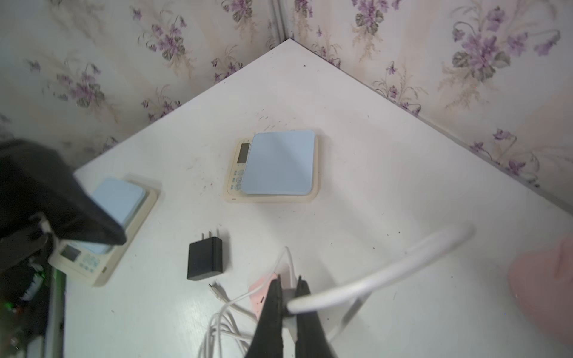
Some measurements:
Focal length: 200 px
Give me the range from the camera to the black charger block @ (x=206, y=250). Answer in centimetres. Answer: About 31.4 centimetres
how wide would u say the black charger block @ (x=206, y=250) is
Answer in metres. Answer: About 0.052 metres
